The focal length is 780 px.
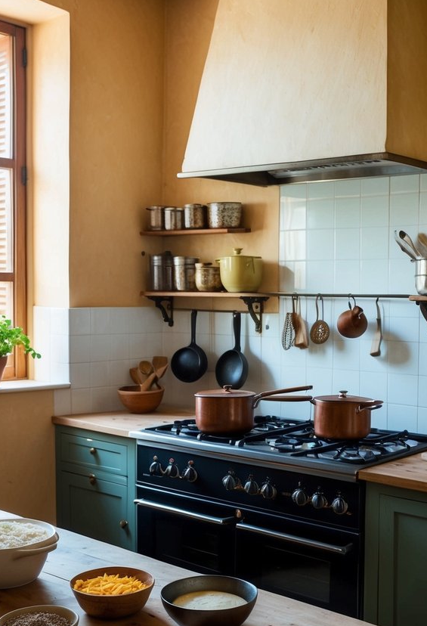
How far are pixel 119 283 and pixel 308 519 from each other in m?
1.71

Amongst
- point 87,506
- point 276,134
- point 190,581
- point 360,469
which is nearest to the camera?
point 190,581

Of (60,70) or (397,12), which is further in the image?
(60,70)

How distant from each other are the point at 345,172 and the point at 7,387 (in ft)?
5.76

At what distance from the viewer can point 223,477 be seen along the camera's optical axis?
2.93 metres

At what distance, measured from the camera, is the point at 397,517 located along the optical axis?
2.50m

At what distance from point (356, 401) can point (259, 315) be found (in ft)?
2.93

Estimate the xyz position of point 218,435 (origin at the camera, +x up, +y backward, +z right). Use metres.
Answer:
(-0.48, -3.08, 0.02)

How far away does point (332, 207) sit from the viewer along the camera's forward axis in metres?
3.38

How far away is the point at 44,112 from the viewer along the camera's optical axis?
375cm

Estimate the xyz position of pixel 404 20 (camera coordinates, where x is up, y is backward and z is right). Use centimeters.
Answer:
(109, -285, 71)

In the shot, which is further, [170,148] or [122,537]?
[170,148]

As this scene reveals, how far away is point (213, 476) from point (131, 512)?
552mm

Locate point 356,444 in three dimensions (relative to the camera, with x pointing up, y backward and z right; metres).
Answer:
(-0.49, -2.90, 0.53)

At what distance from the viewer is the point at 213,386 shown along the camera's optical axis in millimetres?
3890

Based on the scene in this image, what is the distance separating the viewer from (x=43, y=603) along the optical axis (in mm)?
1558

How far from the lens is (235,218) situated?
3671 mm

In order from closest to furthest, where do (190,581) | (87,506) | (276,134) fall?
(190,581) → (276,134) → (87,506)

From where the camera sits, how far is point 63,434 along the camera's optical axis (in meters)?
3.63

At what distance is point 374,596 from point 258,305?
152cm

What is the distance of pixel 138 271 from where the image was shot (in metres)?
4.01

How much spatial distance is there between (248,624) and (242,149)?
2090 mm
